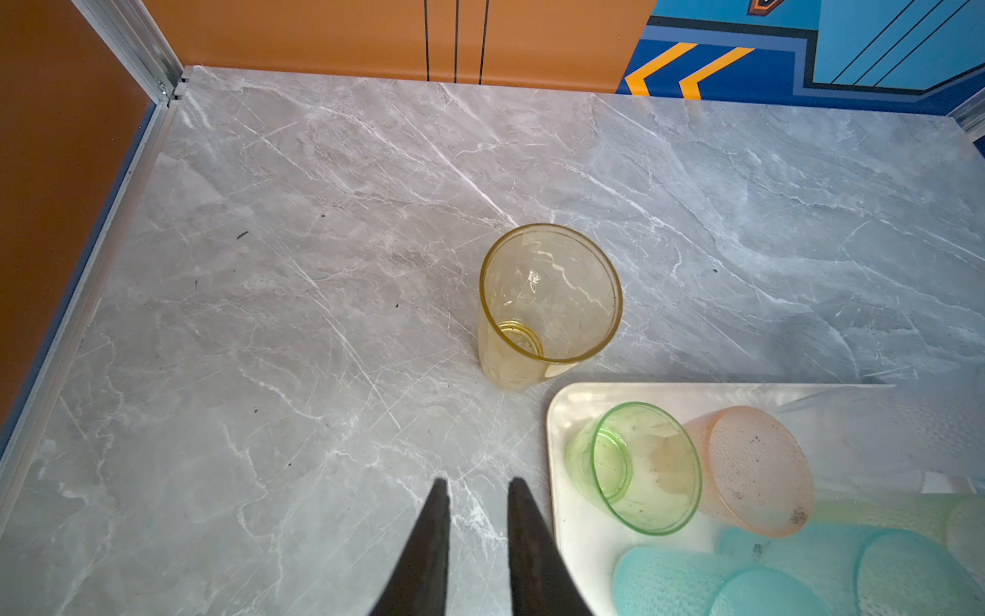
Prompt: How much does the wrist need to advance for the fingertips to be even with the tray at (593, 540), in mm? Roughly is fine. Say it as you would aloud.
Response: one hundred two millimetres

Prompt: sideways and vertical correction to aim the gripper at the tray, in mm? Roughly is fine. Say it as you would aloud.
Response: right: ninety-one millimetres, down: one hundred ninety-one millimetres

